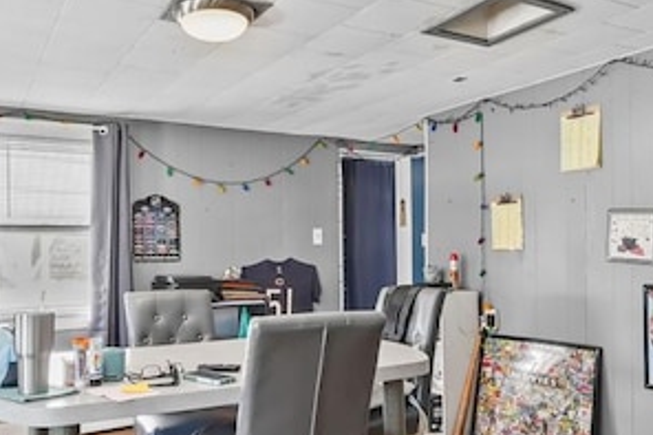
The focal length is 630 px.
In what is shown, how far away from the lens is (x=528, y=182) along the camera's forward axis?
3.86m

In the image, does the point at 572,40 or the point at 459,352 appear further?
the point at 459,352

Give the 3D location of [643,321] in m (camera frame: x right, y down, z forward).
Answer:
(1.60, 0.53, 3.18)

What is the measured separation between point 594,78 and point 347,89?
1.39m

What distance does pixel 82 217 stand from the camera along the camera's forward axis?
4.43 metres

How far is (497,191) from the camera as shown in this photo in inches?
161

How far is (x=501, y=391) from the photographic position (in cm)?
383

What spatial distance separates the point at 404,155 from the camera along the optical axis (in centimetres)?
589

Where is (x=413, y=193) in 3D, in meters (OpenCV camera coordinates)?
(0.79, -0.21, 5.74)

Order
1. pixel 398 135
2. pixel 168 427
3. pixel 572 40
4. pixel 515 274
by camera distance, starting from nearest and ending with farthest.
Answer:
pixel 168 427 → pixel 572 40 → pixel 515 274 → pixel 398 135

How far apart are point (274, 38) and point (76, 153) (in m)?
2.14

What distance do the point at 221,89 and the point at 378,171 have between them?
2.30 meters

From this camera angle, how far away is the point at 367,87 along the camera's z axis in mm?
3854

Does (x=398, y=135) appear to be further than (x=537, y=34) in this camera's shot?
Yes

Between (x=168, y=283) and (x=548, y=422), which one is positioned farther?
(x=168, y=283)

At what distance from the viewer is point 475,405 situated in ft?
13.0

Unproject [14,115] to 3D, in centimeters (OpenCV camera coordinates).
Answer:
(-207, -66, 425)

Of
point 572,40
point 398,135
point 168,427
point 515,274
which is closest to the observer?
point 168,427

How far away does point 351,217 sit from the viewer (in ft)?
18.5

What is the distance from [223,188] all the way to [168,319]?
6.05 ft

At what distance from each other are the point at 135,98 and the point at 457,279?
241cm

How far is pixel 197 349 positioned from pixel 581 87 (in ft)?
8.17

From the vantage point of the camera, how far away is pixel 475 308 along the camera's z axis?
4.13 meters
